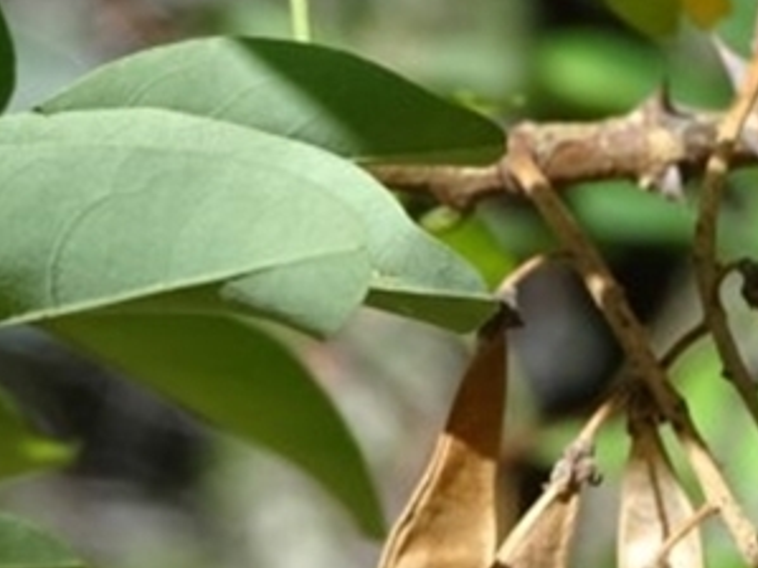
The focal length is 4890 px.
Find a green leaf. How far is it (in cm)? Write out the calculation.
Pixel: (292, 97)
Endpoints: (44, 102), (505, 133)
Span in pixels = sqrt((505 - 44)^2 + (133 - 102)^2) = 462 px
True span: about 4.7 cm
Distance = focal length * true span / span in pixels = 4890 * 4.7 / 462 = 49.7 cm
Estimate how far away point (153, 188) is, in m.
0.467
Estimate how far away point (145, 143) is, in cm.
46.7
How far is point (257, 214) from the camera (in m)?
0.466
